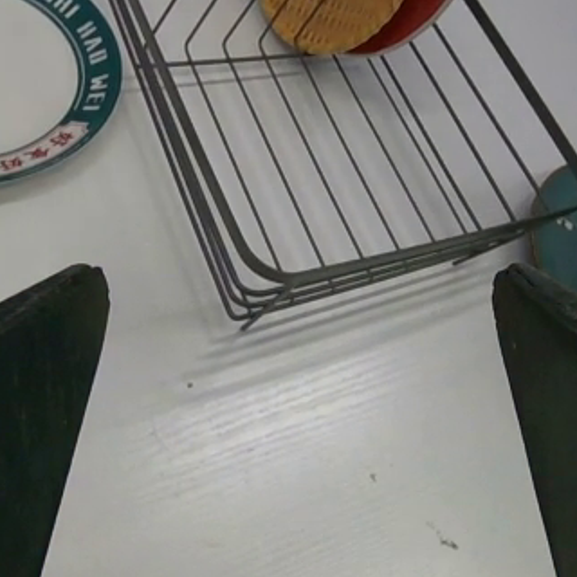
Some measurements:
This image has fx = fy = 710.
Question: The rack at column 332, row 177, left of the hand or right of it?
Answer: Right, that's it.

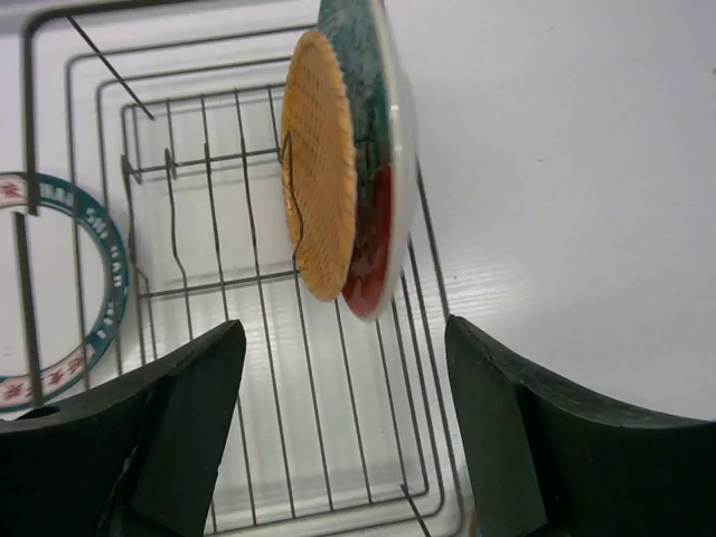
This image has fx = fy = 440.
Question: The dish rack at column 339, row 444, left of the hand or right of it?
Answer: Left, that's it.

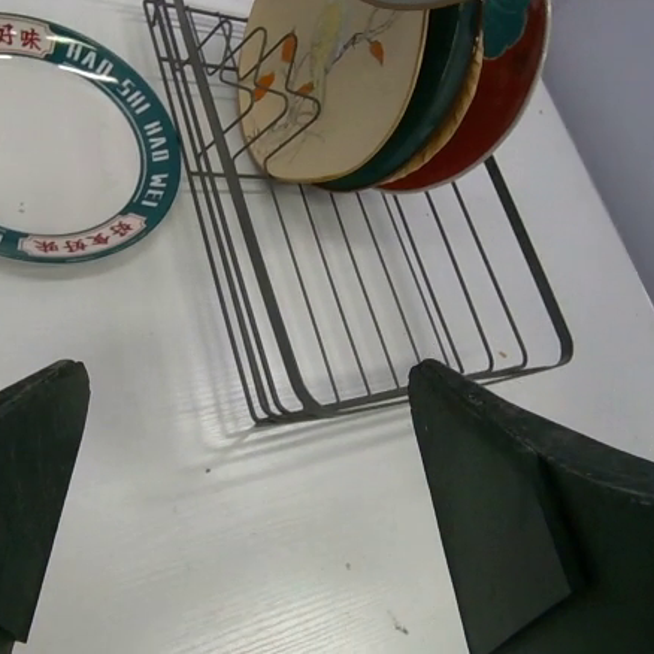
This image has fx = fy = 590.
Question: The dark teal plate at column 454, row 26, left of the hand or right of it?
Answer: Right, that's it.

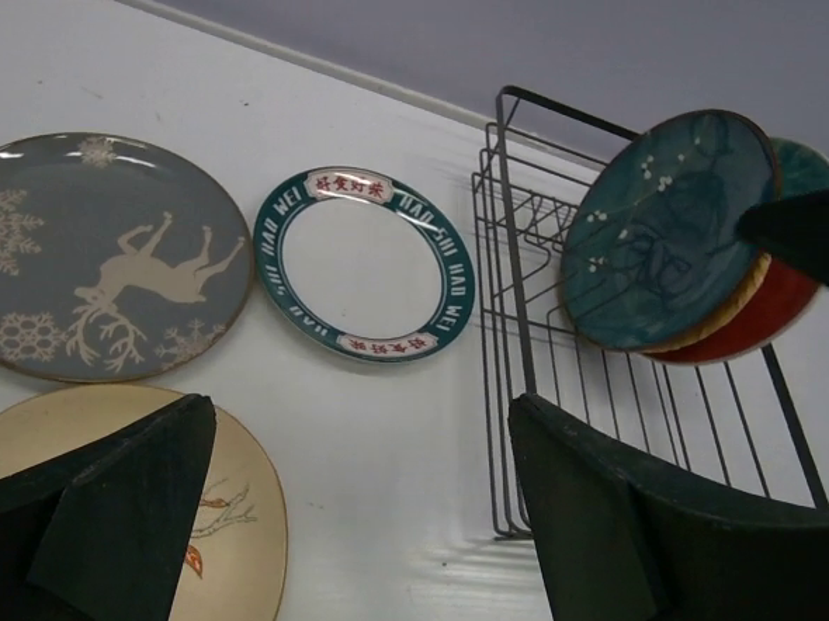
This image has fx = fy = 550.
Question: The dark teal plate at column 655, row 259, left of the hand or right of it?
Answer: Right, that's it.

